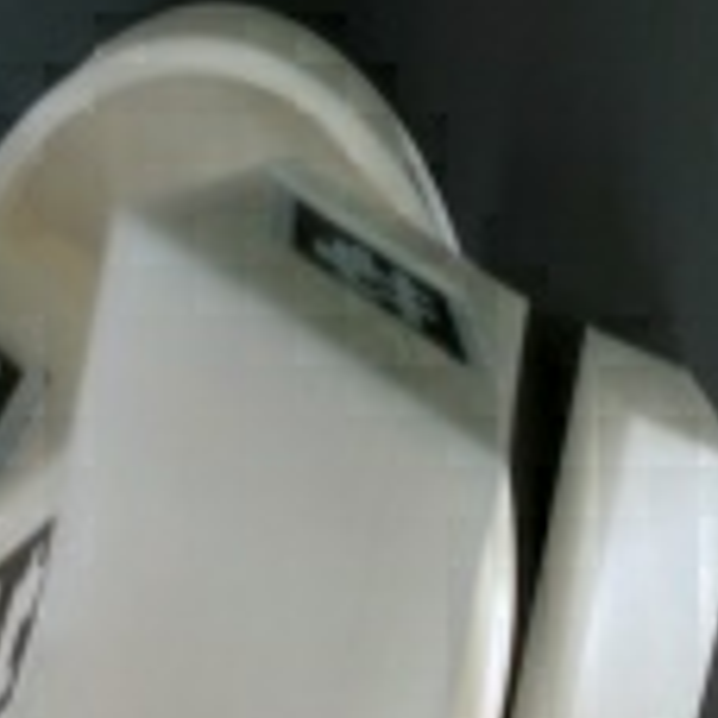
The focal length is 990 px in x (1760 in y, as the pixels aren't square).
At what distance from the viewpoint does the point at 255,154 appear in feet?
0.556

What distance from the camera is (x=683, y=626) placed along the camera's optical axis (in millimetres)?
163

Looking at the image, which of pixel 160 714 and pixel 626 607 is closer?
pixel 160 714

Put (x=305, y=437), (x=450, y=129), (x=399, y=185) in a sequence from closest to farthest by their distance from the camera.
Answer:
(x=305, y=437), (x=399, y=185), (x=450, y=129)

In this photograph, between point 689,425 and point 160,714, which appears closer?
point 160,714

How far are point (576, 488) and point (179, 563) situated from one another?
110mm

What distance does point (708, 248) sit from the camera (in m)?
0.186

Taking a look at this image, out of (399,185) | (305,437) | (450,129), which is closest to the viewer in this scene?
(305,437)

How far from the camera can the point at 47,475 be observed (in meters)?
0.123

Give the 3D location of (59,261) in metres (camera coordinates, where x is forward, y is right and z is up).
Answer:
(0.160, -0.048, 0.009)

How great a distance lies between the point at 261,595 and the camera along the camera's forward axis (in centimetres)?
8.4

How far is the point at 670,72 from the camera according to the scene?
0.180 m

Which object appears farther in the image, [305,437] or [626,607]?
[626,607]

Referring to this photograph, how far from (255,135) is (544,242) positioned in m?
0.056

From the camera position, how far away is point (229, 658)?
0.278 ft

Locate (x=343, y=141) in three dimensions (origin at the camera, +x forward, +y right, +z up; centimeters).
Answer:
(15.0, -0.2, 1.8)

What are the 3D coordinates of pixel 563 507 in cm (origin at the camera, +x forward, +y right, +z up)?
(18.5, 3.8, -1.5)

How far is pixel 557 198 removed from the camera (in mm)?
184

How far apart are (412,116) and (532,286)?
2.9 cm

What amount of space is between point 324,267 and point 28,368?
53 millimetres

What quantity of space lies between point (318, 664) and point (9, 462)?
0.050m

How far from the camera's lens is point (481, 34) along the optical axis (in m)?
0.179

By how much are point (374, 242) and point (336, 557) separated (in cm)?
4.1
